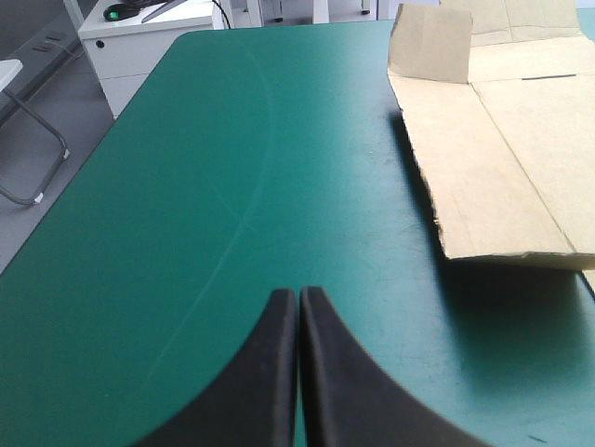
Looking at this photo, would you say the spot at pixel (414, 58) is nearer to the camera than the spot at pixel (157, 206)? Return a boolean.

false

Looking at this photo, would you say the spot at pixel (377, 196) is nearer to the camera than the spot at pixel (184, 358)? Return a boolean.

false

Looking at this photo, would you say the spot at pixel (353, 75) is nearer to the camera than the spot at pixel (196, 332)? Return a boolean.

false

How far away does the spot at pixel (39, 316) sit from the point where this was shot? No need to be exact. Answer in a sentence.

The camera depth at the spot at pixel (39, 316) is 35 centimeters.

